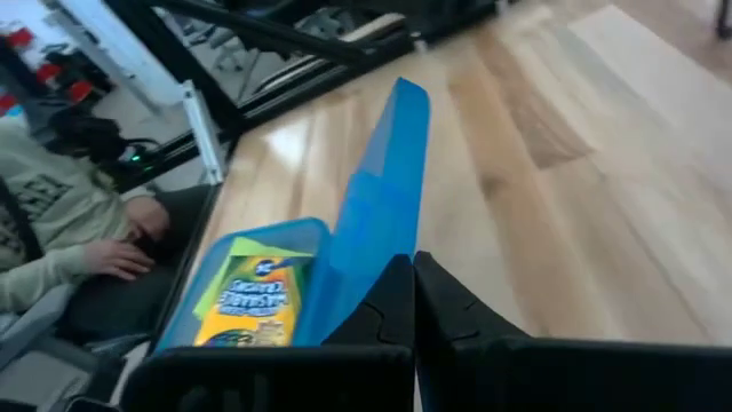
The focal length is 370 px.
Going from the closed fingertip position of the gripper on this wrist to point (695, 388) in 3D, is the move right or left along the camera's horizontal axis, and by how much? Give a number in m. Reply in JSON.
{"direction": "right", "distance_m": 0.020}

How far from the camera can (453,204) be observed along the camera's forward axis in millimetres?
296

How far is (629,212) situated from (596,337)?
8.4cm

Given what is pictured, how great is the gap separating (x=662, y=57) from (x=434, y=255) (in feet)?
0.797

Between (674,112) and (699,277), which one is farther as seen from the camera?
(674,112)

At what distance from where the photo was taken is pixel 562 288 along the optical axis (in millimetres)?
215

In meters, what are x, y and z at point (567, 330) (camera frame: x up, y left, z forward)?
(-0.066, -0.107, 0.200)

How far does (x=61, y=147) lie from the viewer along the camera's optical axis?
1.889 ft

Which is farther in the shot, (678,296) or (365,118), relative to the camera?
(365,118)

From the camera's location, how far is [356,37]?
604 mm

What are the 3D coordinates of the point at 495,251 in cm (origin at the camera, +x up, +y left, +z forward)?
(-2.9, -8.6, 25.2)

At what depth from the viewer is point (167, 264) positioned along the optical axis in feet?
3.574

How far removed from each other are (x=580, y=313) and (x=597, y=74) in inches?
8.58

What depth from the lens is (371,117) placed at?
44.1cm

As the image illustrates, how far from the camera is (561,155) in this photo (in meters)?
0.278

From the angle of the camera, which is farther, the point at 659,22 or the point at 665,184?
the point at 659,22

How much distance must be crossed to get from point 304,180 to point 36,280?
88.6 centimetres

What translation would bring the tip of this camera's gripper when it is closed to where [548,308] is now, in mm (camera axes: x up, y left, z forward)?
(-39, -92, 103)

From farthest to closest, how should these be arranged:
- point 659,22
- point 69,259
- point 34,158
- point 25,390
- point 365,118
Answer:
point 34,158, point 69,259, point 25,390, point 365,118, point 659,22

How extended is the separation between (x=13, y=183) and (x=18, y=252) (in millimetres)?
180

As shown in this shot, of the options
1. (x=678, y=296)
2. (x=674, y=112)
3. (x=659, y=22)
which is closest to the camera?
(x=678, y=296)

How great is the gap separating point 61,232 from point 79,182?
15.8cm

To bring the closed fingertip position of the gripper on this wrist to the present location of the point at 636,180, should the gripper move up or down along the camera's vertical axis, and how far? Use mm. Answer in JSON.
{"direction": "up", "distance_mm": 37}

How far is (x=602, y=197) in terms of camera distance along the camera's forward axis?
0.241m

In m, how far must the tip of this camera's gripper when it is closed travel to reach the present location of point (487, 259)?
0.159

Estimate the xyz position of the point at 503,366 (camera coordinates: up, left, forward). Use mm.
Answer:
(-19, -16, 44)

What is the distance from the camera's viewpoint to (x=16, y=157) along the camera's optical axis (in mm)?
969
